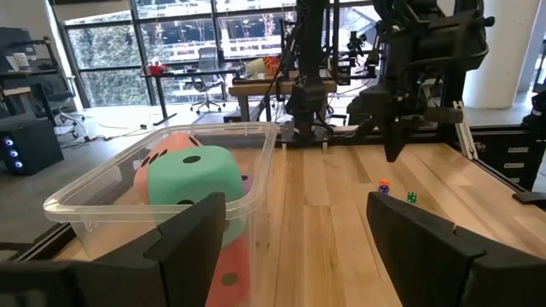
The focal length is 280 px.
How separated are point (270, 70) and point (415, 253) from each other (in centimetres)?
208.7

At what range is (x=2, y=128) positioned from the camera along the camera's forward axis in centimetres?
276.7

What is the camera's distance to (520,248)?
34.8 centimetres

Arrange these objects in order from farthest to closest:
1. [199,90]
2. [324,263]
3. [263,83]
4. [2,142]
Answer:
[199,90] → [2,142] → [263,83] → [324,263]

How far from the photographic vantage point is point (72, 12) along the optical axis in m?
4.097

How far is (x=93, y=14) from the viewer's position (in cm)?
407.6

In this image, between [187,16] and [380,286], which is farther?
[187,16]

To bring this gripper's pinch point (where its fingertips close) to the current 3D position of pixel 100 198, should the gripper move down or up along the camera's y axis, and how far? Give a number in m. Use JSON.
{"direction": "down", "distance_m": 0.023}

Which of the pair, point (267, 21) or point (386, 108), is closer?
point (386, 108)

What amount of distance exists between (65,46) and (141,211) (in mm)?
5371

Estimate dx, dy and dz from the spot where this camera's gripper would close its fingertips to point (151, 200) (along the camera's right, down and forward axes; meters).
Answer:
(-0.117, 0.020, 0.129)

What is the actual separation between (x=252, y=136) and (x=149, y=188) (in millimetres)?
229

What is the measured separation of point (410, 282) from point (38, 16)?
5585 millimetres

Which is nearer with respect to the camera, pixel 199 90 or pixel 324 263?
pixel 324 263

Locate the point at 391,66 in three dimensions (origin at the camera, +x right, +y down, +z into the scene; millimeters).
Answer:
(179, -139, 423)

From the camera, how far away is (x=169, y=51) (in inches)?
163.02

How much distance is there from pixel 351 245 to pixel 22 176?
12.159ft

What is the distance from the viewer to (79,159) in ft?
10.534

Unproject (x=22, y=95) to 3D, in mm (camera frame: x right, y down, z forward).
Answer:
(-2998, -715, 3245)

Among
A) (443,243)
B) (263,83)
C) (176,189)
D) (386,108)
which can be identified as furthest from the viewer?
(263,83)

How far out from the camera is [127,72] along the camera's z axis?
431.9 centimetres

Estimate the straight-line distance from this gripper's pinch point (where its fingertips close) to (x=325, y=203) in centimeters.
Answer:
38.5

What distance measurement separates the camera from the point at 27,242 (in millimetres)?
1812

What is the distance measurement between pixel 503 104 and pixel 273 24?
3263 millimetres

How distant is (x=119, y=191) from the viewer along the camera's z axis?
0.971 feet

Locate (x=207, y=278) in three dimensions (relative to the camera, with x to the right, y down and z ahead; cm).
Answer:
(-2.1, 3.8, 8.4)

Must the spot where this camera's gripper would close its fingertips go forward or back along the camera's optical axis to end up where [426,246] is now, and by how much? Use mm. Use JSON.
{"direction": "back", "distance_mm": 37}
